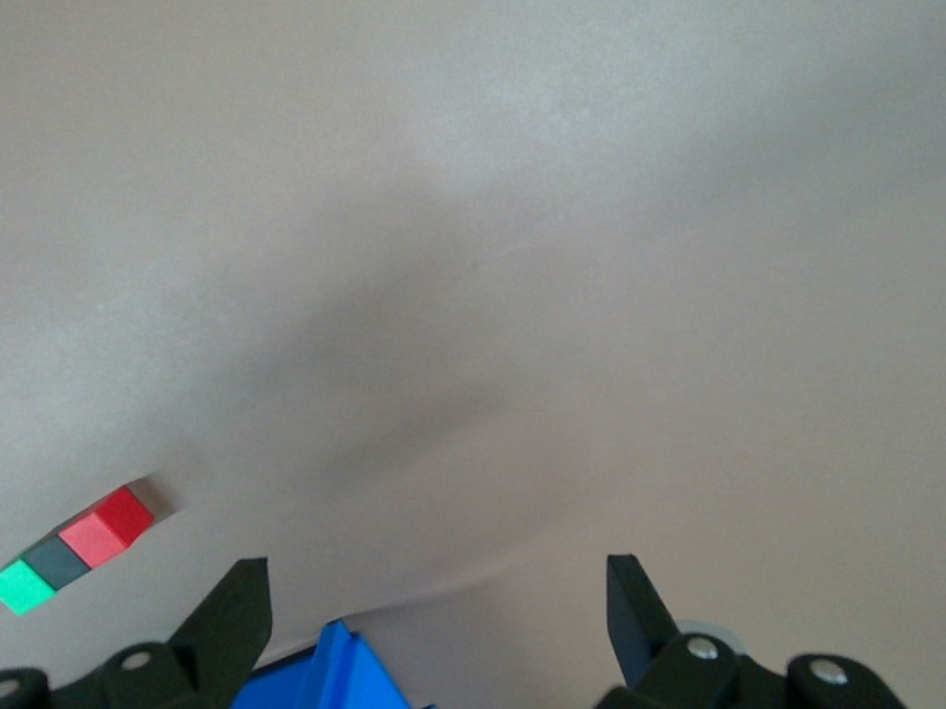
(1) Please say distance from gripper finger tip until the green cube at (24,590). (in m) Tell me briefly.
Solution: 0.410m.
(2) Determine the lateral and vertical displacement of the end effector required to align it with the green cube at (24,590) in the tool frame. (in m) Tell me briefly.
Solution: Go 0.310m to the left and 0.135m down.
